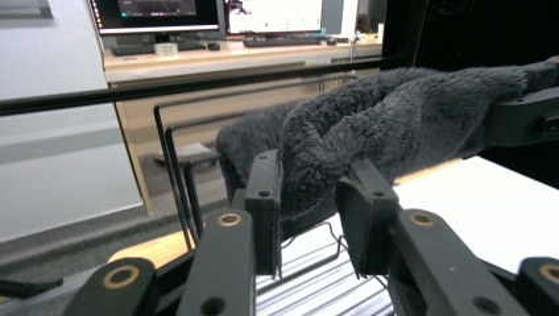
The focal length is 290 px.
distance from the sock at (396,119) to the spot at pixel (124,148) is roughly 1.36 m
Taking depth into account, the spot at pixel (319,57) and the black frame bar at (132,95) are 1.02 m apart.
Measured point to point, the spot at pixel (394,120) and the spot at pixel (37,228) are 1.59 m apart.
Of the black frame bar at (132,95) and the spot at pixel (394,120), the one with the larger depth is the black frame bar at (132,95).
The direct distance between the spot at pixel (352,20) and the spot at pixel (402,115) works out to 2.78 m.
The camera sees the sock at (396,119) at a depth of 0.13 m.
The camera is separated from the spot at pixel (319,57) by 1.58 m.
The spot at pixel (124,148) lies at roughly 1.27 m from the camera.
